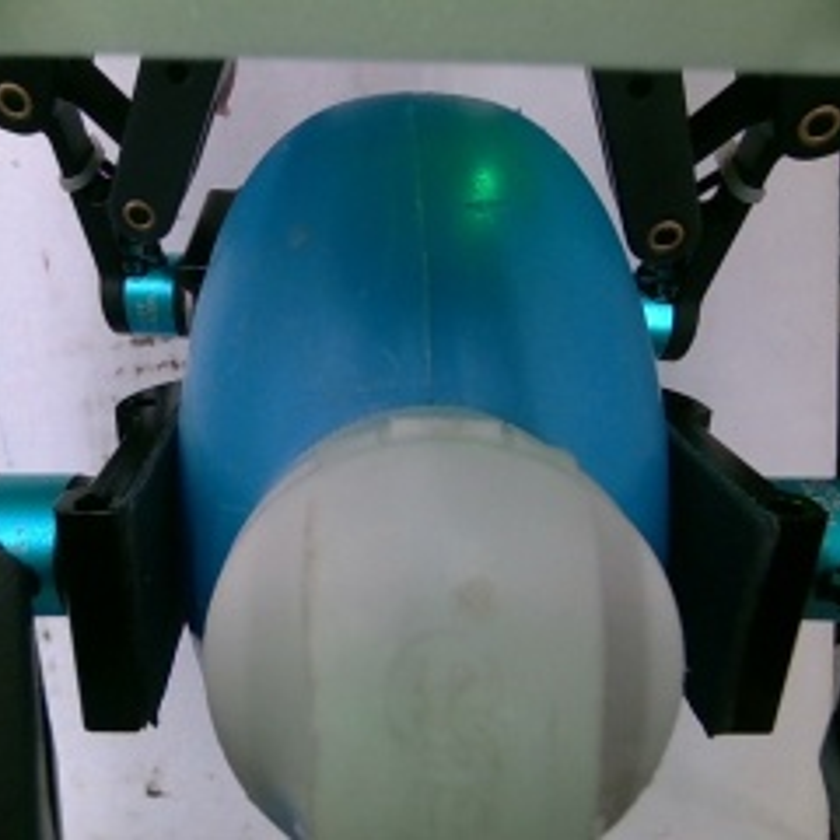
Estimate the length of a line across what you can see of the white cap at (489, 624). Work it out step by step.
Physical span ~ 4.1 cm
Edge pixels: (208, 624), (677, 624)
Span in the image = 677 - 208 = 469 px
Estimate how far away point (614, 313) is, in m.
0.087
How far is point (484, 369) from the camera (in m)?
0.078
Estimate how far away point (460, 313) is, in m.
0.079
